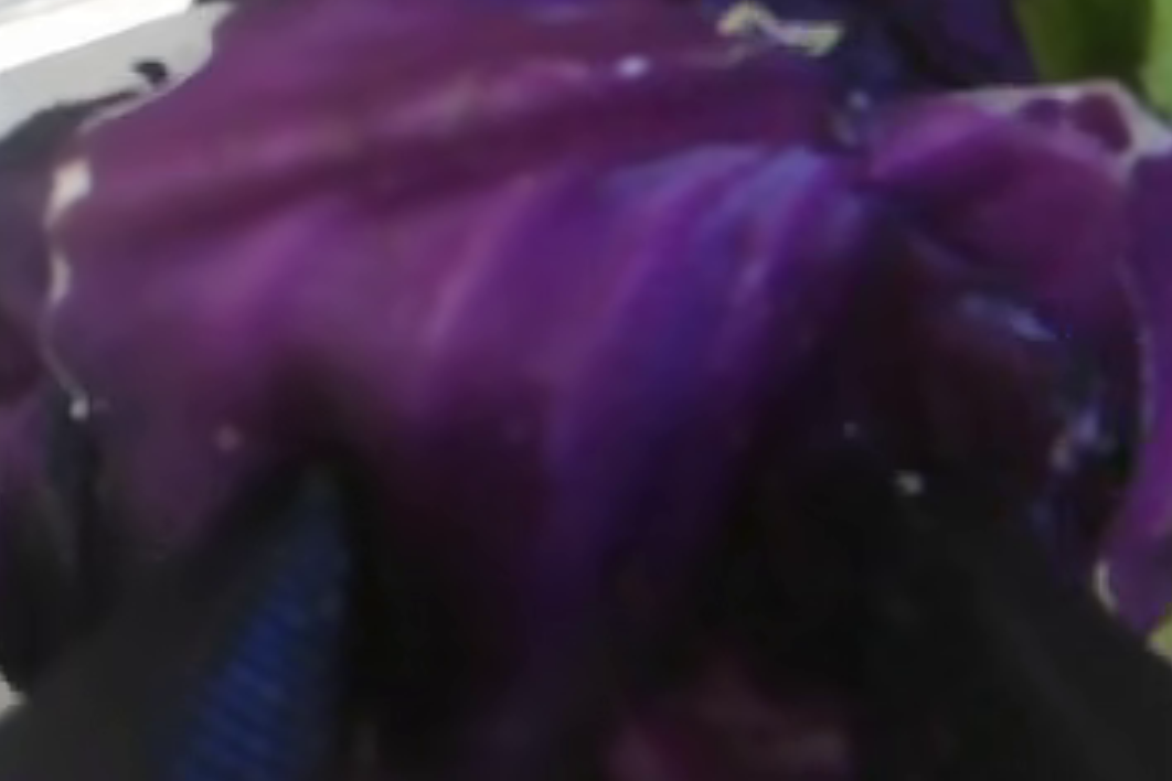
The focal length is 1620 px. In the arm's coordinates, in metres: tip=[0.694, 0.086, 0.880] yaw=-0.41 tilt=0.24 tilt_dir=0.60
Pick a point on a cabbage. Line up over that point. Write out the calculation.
Cabbage: at (624, 352)
Where the gripper would land: (606, 584)
Error right in the picture ≈ -0.001 m
Error up in the picture ≈ 0.022 m
Picture right, in the arm's axes = (cos(yaw), sin(yaw)) = (cos(-0.41), sin(-0.41)) = (0.917, -0.399)
Picture up, in the arm's axes = (-sin(yaw), cos(yaw)) = (0.399, 0.917)
Move = error right × picture right + error up × picture up = -0.001 × (0.917, -0.399) + 0.022 × (0.399, 0.917) = (0.008, 0.021) m
Target = tip + move = (0.694, 0.086) + (0.008, 0.021) = (0.702, 0.107) m
Distance to move = √(0.008² + 0.021²) = 0.022 m
Lined up already (within 0.02 m)? 0.022 ≥ 0.02, so no
